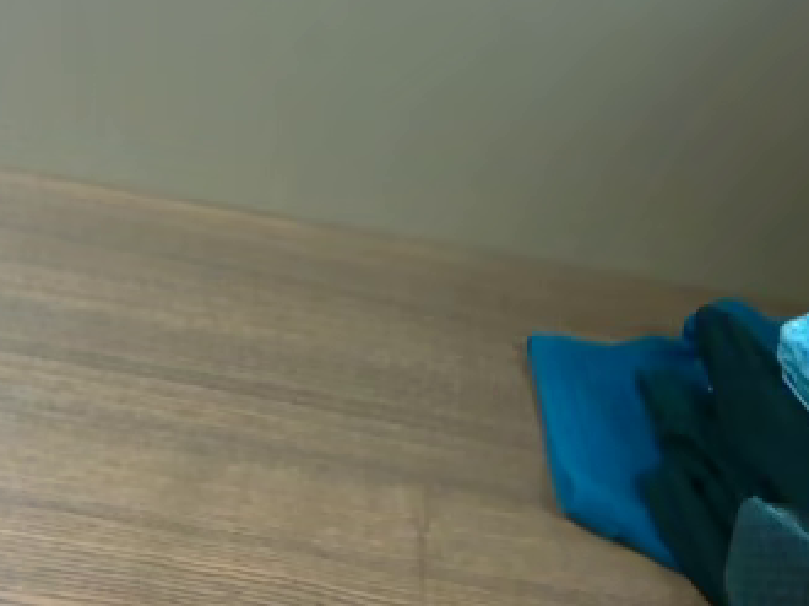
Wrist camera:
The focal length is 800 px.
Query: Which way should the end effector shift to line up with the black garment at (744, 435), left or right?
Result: The answer is right.
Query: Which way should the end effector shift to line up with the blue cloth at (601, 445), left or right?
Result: The answer is right.
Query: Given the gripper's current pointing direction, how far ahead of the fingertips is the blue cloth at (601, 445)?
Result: Approximately 0.270 meters.
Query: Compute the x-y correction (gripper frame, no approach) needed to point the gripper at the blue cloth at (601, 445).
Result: To center the blue cloth at (601, 445) on the tool axis, the gripper moves 0.123 meters right and 0.201 meters down.
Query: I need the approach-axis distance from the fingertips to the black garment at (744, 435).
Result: Around 0.239 meters forward.
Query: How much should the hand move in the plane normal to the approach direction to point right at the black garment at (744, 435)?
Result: Move the gripper 0.180 meters right and 0.171 meters down.
